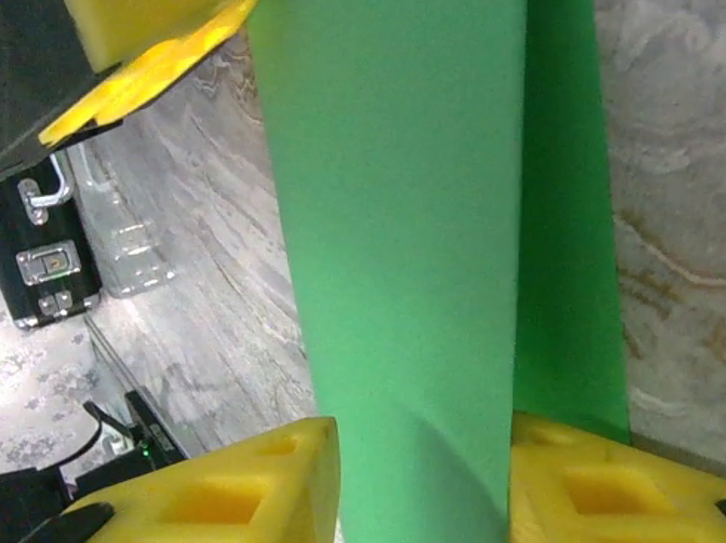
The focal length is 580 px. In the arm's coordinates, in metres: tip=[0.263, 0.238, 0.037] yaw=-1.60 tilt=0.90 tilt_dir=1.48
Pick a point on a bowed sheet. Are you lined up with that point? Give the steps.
Bowed sheet: pixel (406, 237)
Spot straight below the gripper: (491, 395)
Offset right in the image ≈ -0.027 m
Offset up in the image ≈ 0.022 m
Image right, in the arm's axes = (cos(yaw), sin(yaw)) = (cos(-1.60), sin(-1.60)) = (-0.029, -1.000)
Image up, in the arm's axes = (-sin(yaw), cos(yaw)) = (1.000, -0.029)
Move = offset right * image right + offset up * image up = -0.027 * (-0.029, -1.000) + 0.022 * (1.000, -0.029) = (0.023, 0.026) m
New position = tip + move = (0.263, 0.238) + (0.023, 0.026) = (0.286, 0.264) m
Length of the move = sqrt(0.023^2 + 0.026^2) = 0.035 m
Lined up (within 0.02 m)? 0.035 >= 0.02, so no
